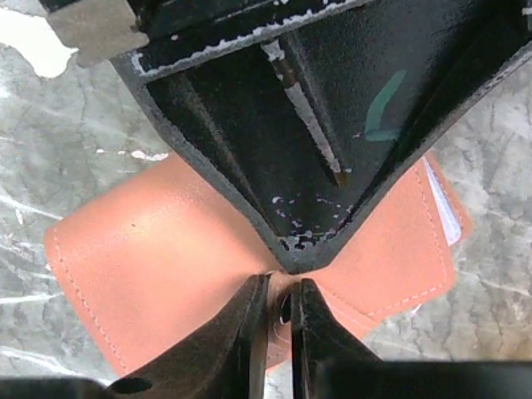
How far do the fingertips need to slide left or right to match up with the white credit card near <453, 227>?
From here, 5.1 cm to the right.

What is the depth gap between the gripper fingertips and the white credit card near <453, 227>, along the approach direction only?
Approx. 2.1 cm.

